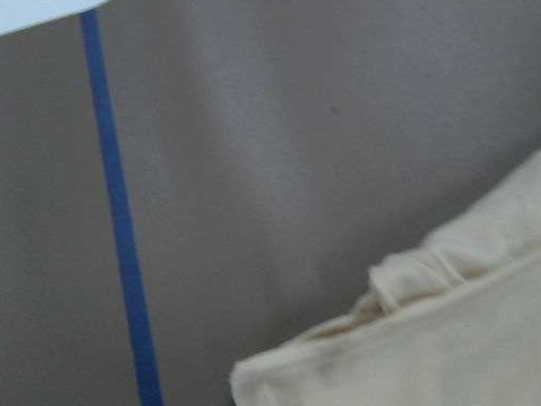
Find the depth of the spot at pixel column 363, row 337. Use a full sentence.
The camera depth at the spot at pixel column 363, row 337 is 21.7 cm.
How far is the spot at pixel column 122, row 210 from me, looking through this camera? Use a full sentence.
The spot at pixel column 122, row 210 sits 25.9 cm from the camera.
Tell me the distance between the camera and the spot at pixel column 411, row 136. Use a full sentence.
The image puts the spot at pixel column 411, row 136 at a depth of 25.5 cm.
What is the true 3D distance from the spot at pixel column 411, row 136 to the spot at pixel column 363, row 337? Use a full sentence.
The spot at pixel column 411, row 136 and the spot at pixel column 363, row 337 sit about 10.5 cm from each other.
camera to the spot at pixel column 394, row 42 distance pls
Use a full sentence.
In camera coordinates, the spot at pixel column 394, row 42 has a depth of 27.5 cm.
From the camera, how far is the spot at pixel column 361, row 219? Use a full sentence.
The spot at pixel column 361, row 219 lies at roughly 24.3 cm from the camera.
